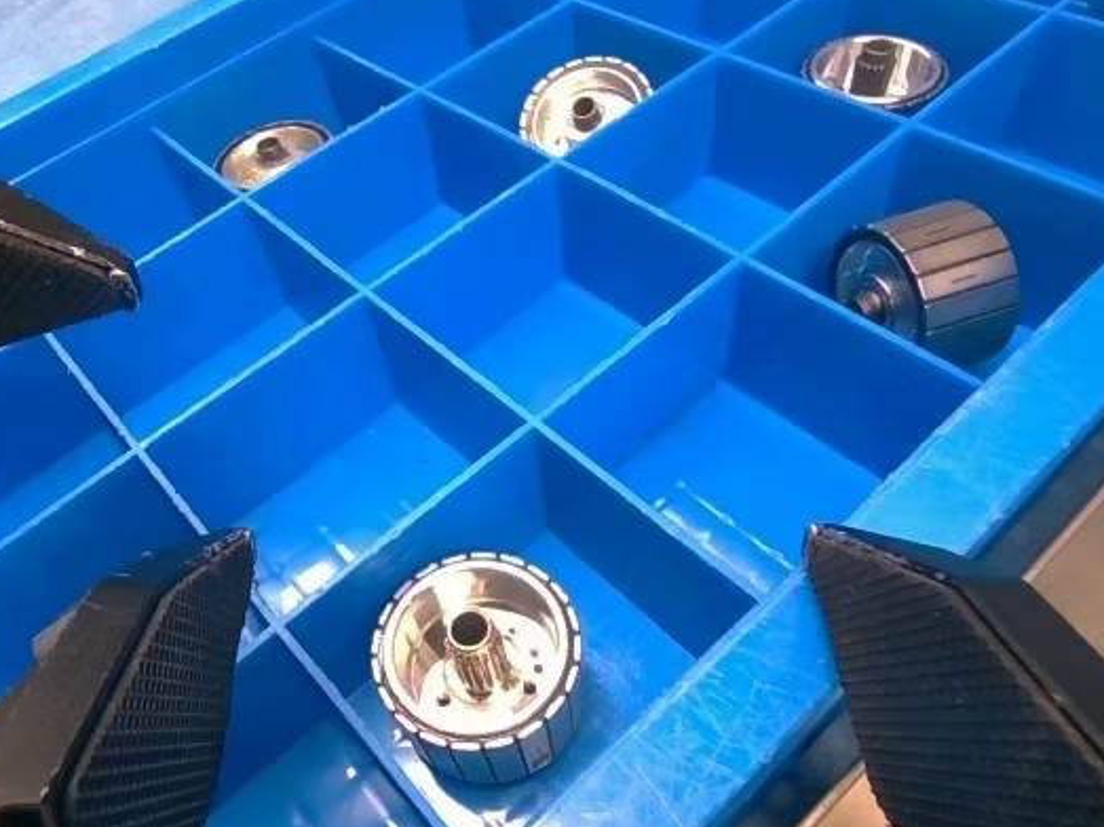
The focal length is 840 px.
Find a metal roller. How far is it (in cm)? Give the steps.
Position in the image: (476, 648)
Edge pixels: (477, 553), (477, 781)
Size in pixels = 781 - 553 = 228 px
Real size ≈ 3.9 cm
Distance = focal length · real size / size in pixels = 840 · 3.9 / 228 = 14.4 cm
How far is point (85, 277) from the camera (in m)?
0.102
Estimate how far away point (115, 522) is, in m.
0.165
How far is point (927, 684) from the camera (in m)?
0.079
